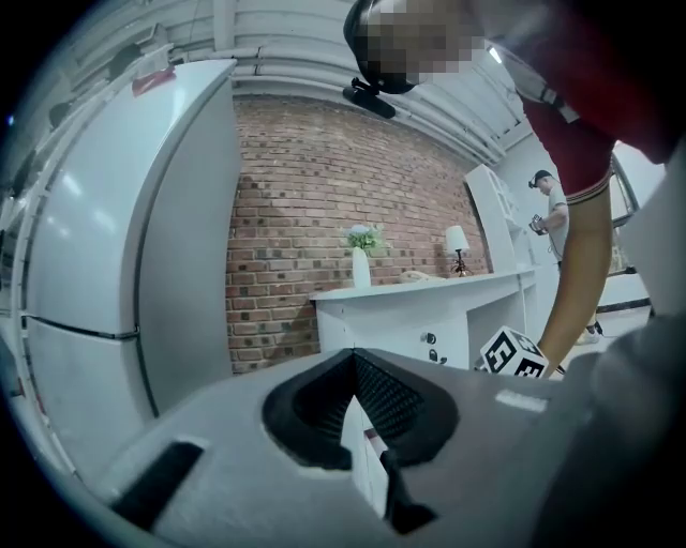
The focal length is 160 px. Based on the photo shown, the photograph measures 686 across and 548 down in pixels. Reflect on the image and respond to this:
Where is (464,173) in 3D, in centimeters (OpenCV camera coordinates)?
(148.7, -123.2, 156.2)

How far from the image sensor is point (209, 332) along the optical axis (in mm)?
417

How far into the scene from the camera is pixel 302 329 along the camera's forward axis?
733 mm

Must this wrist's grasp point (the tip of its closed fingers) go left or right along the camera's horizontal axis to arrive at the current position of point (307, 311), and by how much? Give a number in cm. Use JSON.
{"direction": "left", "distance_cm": 19.2}

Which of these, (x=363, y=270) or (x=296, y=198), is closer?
(x=363, y=270)

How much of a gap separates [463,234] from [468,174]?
42.81 inches

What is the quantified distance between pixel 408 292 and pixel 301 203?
2.521 feet

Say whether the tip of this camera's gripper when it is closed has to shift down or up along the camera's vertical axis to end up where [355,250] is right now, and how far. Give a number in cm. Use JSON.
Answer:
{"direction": "up", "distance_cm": 14.7}

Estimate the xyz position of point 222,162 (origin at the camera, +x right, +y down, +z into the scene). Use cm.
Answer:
(-46.7, -42.1, 45.5)

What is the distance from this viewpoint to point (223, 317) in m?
0.552

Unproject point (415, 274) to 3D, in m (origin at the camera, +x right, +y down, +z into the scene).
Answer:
(0.355, 0.011, 0.783)

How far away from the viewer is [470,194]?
4.874ft

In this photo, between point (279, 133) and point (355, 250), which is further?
point (279, 133)

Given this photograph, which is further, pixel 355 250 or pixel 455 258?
pixel 455 258

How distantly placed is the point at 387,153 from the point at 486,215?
1.163 meters

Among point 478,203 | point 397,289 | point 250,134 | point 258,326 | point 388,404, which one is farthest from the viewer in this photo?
point 478,203

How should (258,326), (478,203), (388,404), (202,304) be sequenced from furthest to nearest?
(478,203), (258,326), (202,304), (388,404)

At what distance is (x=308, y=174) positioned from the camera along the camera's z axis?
0.878m

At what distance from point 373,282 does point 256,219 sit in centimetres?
70.7

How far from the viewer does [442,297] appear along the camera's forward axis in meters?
0.337

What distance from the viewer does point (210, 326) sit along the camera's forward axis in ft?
1.412

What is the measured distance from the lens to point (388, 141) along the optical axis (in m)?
1.182

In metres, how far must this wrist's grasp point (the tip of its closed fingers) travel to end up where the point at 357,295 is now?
0.110

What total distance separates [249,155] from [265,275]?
2.510 ft

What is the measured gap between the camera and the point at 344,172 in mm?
963

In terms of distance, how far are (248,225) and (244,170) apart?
36.7 cm

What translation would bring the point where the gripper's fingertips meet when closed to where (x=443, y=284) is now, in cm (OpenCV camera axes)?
(17.1, -3.2, 16.0)
